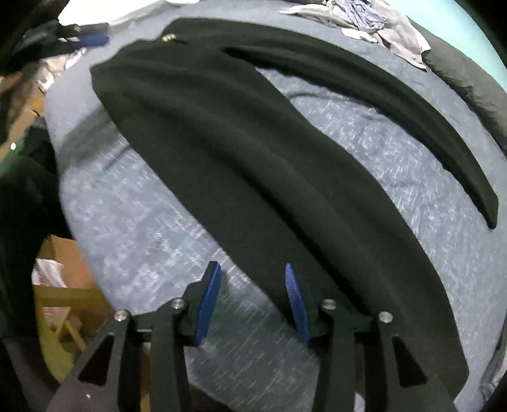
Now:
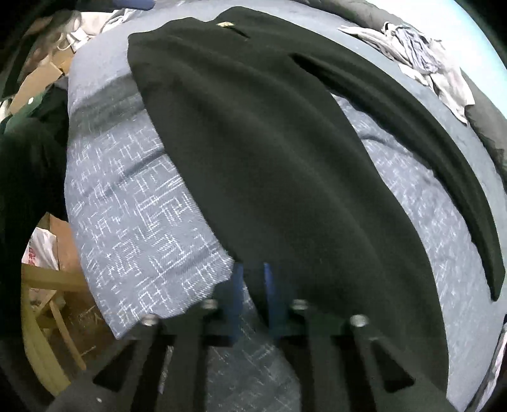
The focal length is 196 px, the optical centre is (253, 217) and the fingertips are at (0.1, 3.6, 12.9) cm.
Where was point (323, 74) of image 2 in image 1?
[252, 57]
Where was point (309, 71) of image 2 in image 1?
[240, 58]
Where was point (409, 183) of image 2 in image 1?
[346, 122]
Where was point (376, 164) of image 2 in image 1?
[307, 115]
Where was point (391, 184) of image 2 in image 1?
[325, 127]
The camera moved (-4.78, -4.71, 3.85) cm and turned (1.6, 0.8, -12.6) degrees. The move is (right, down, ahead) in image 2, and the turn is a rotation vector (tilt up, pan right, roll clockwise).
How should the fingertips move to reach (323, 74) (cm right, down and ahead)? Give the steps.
In image 1: (252, 57)
Lens distortion: too large to triangulate
Estimated depth ≈ 20.5 cm
Right of the camera ≈ 9.7 cm
Down from the camera ≈ -20.0 cm
Offset = (right, down, depth) - fingertips = (9.7, -20.0, 20.5) - (0.1, 3.6, 12.9) = (9.6, -23.6, 7.6) cm
If I closed now, would that point be between the fingertips? no
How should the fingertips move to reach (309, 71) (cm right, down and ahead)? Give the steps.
In image 1: (240, 58)
Lens distortion: too large to triangulate
Estimated depth ≈ 21.2 cm
Right of the camera ≈ 8.0 cm
Down from the camera ≈ -20.7 cm
Offset = (right, down, depth) - fingertips = (8.0, -20.7, 21.2) - (0.1, 3.6, 12.9) = (7.9, -24.3, 8.3) cm
If I closed now, would that point be between the fingertips? no
